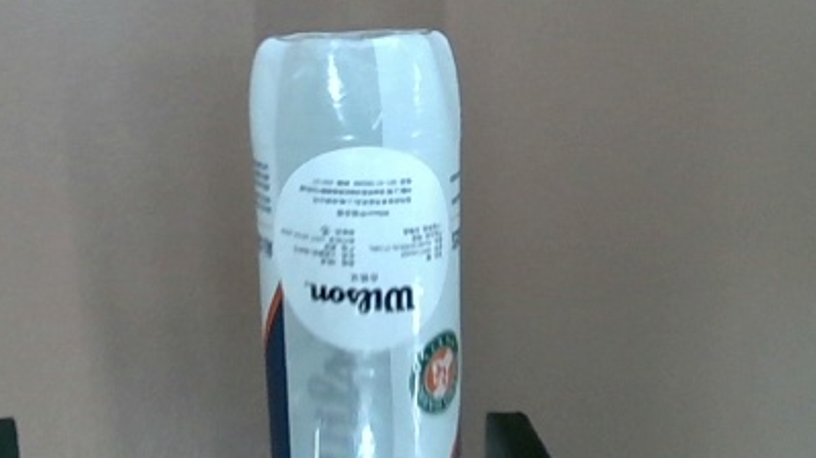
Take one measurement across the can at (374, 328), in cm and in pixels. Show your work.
True size ≈ 6.9 cm
Endpoints: (265, 329), (460, 328)
Size in pixels = sqrt((460 - 265)^2 + (329 - 328)^2) = 195 px
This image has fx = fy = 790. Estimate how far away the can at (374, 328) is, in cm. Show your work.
Depth = focal length * true size / size in pixels = 790 * 6.9 / 195 = 28.0 cm
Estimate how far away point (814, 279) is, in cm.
36.6
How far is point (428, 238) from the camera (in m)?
0.27
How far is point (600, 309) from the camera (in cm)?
35.4
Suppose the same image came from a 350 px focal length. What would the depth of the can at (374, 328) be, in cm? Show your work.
Depth = focal length * true size / size in pixels = 350 * 6.9 / 195 = 12.4 cm
